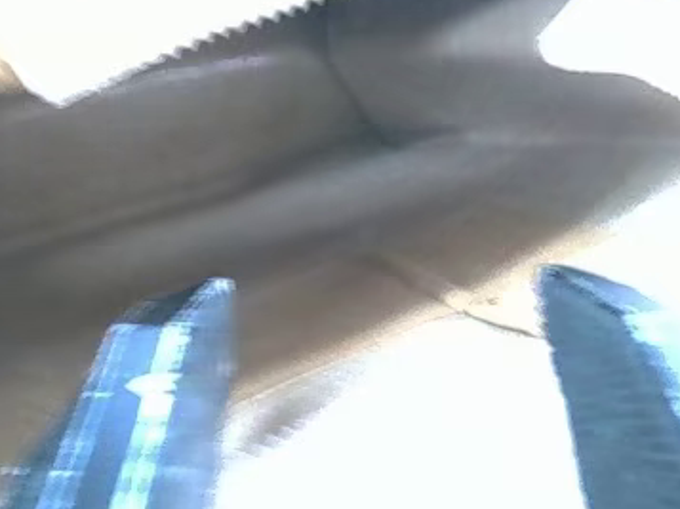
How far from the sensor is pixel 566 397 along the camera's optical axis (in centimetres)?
9.7

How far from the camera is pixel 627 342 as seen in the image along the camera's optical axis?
0.08 m

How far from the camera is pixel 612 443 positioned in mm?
82

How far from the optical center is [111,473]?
0.213 feet

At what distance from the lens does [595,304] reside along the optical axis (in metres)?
0.09

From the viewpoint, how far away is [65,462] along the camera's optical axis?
6.6 centimetres

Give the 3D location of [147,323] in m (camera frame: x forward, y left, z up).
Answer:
(0.081, 0.021, -0.007)

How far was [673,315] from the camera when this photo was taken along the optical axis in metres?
0.08

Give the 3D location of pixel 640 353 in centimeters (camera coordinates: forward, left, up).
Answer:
(7.7, -3.0, -1.0)

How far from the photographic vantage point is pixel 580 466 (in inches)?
3.69

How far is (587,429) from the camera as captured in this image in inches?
3.54

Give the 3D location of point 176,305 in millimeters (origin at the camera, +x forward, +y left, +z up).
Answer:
(84, 18, -6)
